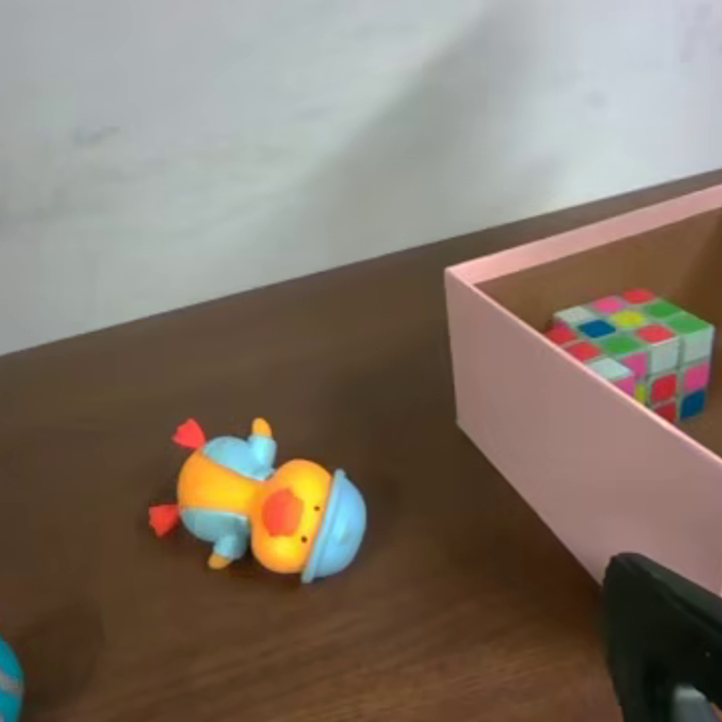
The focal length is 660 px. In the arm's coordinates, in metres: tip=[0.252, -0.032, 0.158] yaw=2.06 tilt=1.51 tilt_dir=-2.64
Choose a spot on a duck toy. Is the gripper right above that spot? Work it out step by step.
Duck toy: at (282, 511)
Going straight down, the gripper lands: below the picture
Offset right in the picture ≈ -0.030 m
Offset up in the picture ≈ 0.154 m
Picture right, in the arm's axes = (cos(yaw), sin(yaw)) = (cos(2.06), sin(2.06)) = (-0.470, 0.883)
Picture up, in the arm's axes = (-sin(yaw), cos(yaw)) = (-0.883, -0.470)
Move = offset right × picture right + offset up × picture up = -0.030 × (-0.470, 0.883) + 0.154 × (-0.883, -0.470) = (-0.122, -0.099) m
New position = tip + move = (0.252, -0.032) + (-0.122, -0.099) = (0.130, -0.131) m
Length of the move = √((-0.122)² + (-0.099)²) = 0.157 m
Lined up (within 0.02 m)? 0.157 ≥ 0.02, so no
